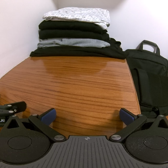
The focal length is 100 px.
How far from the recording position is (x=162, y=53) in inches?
18.70

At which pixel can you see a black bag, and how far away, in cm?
(150, 77), 43.4 cm

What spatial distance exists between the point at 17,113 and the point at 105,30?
1.356 ft

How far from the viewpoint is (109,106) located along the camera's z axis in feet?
0.547

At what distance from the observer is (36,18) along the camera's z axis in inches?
14.06

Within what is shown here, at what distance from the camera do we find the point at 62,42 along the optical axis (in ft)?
1.266

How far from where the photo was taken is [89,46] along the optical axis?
0.360 metres

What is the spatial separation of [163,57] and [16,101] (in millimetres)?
757

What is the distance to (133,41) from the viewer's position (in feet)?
1.702

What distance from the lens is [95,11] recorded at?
400 millimetres

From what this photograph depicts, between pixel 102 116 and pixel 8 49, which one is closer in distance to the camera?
pixel 102 116

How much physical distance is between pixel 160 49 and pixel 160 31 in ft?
0.418

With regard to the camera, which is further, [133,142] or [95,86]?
[95,86]

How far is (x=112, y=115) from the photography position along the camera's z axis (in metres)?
0.152

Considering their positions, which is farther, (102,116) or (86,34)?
(86,34)

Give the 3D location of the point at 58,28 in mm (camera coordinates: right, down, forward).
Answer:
(-113, -245, 369)

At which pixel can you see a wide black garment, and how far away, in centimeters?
[78, 52], 34.4 centimeters

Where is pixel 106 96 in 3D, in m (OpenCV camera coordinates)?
(0.044, 0.025, 0.186)

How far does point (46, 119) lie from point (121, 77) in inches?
8.20
